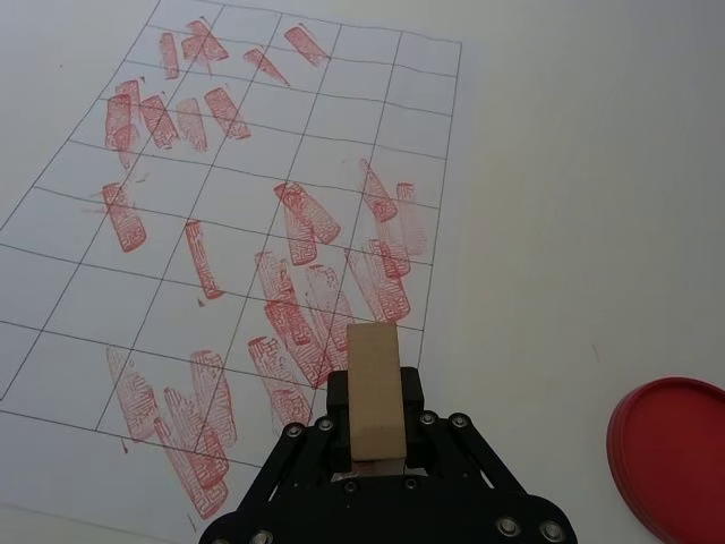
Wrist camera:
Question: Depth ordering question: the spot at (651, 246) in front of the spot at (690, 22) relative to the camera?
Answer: yep

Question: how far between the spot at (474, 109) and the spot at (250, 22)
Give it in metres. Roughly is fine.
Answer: 0.14 m

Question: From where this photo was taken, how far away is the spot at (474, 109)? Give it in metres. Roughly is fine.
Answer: 0.23 m

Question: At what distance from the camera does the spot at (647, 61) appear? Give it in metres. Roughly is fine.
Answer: 0.25 m

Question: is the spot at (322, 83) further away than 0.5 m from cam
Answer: nope

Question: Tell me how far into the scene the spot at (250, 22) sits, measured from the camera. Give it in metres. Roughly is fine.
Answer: 0.25 m

